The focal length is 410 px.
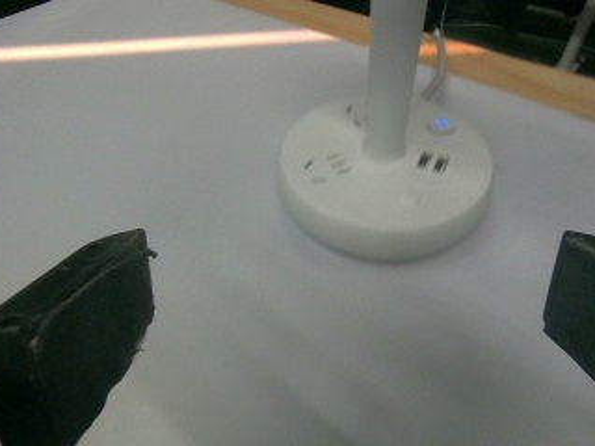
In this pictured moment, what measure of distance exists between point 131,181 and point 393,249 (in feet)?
0.56

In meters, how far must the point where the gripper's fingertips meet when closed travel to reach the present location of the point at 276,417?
0.09

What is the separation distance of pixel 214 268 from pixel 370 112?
0.11 m

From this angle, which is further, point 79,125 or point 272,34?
point 272,34

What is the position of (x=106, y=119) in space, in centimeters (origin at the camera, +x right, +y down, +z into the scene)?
(-14.4, -7.8, 30.9)

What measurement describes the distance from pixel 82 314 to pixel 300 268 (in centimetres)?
14.9

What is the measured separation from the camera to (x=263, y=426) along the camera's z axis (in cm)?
16.0

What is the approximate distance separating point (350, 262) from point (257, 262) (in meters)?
0.05

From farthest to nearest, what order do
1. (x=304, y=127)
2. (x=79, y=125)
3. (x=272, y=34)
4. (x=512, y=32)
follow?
(x=512, y=32)
(x=272, y=34)
(x=79, y=125)
(x=304, y=127)

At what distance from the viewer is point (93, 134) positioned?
0.30m

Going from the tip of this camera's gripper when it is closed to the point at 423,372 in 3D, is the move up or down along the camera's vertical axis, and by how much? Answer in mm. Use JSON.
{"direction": "down", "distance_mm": 57}

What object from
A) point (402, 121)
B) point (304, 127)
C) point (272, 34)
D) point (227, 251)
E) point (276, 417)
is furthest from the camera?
point (272, 34)

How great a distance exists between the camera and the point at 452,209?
0.19m

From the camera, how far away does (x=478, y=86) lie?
0.31m

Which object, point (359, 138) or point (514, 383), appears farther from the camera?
point (359, 138)

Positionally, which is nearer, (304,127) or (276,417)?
(276,417)

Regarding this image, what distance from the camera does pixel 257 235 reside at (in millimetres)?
225

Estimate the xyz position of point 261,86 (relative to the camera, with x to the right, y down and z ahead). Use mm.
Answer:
(-29, -111, 328)

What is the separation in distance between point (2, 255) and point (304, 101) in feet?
0.72

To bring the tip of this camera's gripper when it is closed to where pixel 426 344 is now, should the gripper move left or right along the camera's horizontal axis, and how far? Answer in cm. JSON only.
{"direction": "right", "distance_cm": 4.6}

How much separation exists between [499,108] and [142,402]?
0.29 m

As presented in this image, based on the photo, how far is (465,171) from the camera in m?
0.21

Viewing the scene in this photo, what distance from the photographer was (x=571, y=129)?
0.890ft

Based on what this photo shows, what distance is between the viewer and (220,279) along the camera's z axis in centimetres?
20.7

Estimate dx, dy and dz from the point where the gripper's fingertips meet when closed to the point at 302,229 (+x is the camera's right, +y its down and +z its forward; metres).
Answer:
(-0.009, -0.003, 0.114)

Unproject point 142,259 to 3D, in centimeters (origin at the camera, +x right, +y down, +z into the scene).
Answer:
(-3.0, 0.7, 7.8)

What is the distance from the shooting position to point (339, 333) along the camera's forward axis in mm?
184
